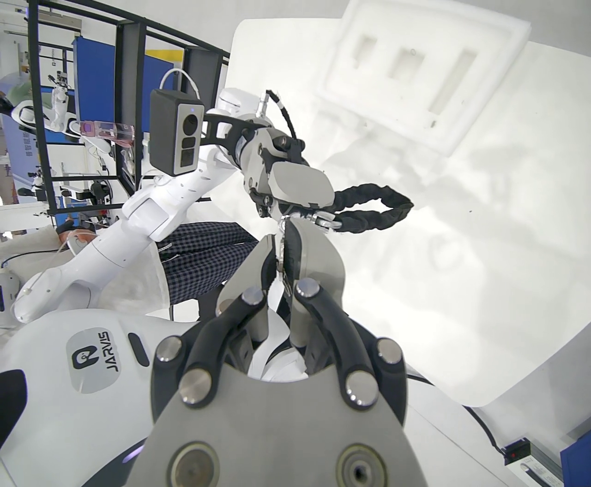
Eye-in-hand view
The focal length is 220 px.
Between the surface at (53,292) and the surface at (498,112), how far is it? The distance is about 82.8 cm.
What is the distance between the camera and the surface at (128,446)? 22.9 cm, roughly.
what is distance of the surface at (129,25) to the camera The surface at (129,25) sits about 75.3 cm away.
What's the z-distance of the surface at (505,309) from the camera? The camera is 35.1 cm from the surface at (505,309).
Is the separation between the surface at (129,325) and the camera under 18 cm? no
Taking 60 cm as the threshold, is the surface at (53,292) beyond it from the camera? no
